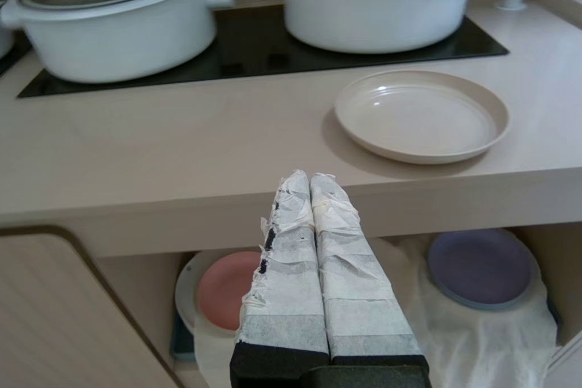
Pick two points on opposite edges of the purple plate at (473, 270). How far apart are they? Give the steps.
Real size ≈ 23.2 cm
Edge pixels: (426, 270), (539, 270)
Size in the image = 539 - 426 = 113 px
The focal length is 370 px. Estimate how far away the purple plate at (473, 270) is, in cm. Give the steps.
Distance = focal length · real size / size in the image = 370 · 23.2 / 113 = 76.0 cm
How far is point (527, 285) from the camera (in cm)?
72.7
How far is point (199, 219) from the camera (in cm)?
42.0
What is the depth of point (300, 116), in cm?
49.9
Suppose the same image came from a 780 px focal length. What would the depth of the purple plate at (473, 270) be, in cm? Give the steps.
Distance = focal length · real size / size in the image = 780 · 23.2 / 113 = 160.1 cm
